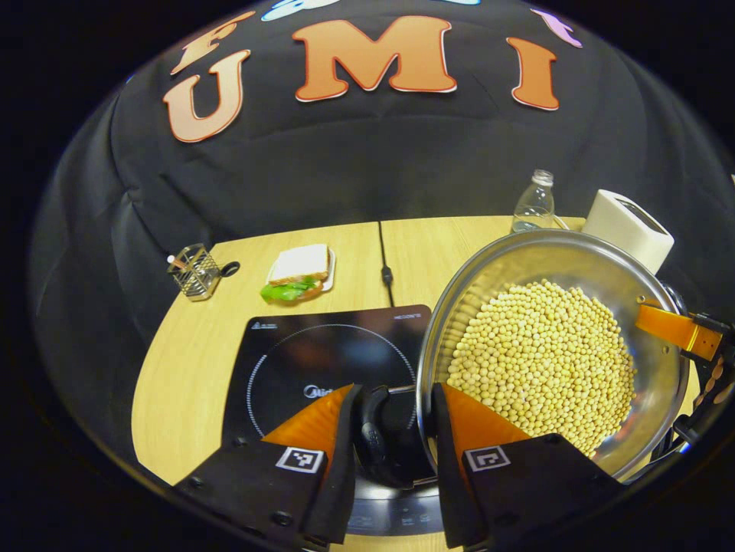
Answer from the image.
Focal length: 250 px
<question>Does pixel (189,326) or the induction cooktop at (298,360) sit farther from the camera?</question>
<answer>Pixel (189,326) is farther.</answer>
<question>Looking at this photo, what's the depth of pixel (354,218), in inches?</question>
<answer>About 26.7 in from the camera.</answer>
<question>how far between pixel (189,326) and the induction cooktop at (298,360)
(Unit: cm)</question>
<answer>About 32.3 cm apart.</answer>
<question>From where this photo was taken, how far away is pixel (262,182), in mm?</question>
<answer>The camera is 575 mm from pixel (262,182).</answer>
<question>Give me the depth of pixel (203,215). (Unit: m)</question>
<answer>Depth: 0.640 m.</answer>
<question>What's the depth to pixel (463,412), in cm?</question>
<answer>Approximately 9.8 cm.</answer>
